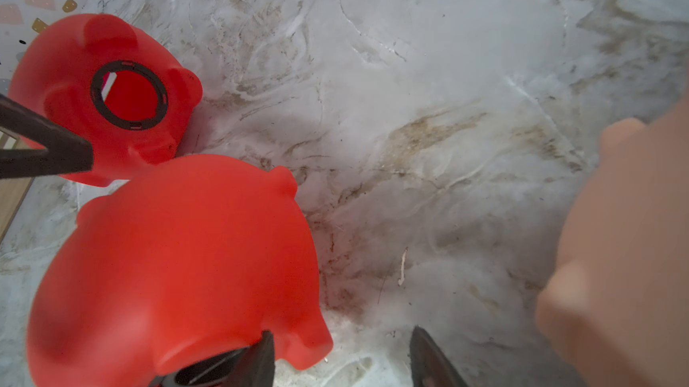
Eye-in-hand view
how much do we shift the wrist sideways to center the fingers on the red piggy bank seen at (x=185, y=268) 5.2 centimeters left
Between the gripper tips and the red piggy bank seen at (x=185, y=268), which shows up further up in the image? the red piggy bank seen at (x=185, y=268)
